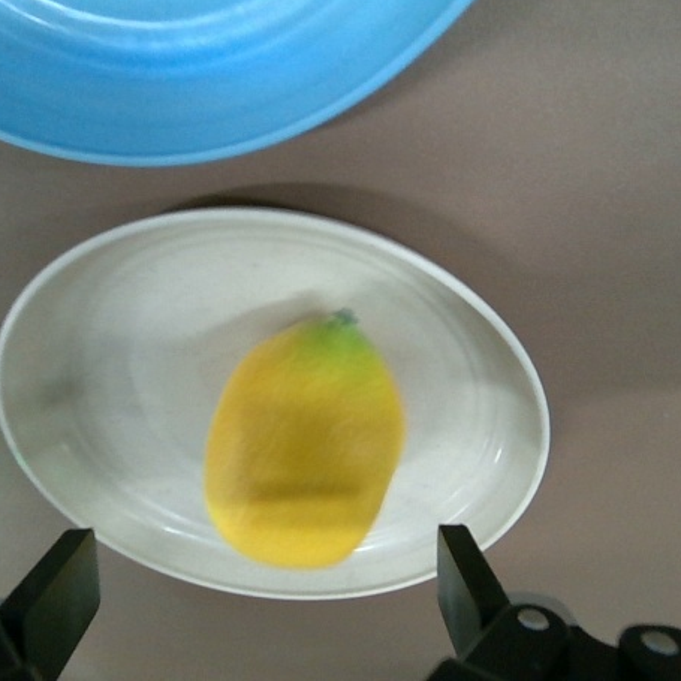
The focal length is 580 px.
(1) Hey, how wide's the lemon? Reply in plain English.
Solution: Edge to edge, the lemon spans 6.0cm.
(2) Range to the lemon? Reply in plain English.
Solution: Measured from the camera, the lemon is 17.2cm away.
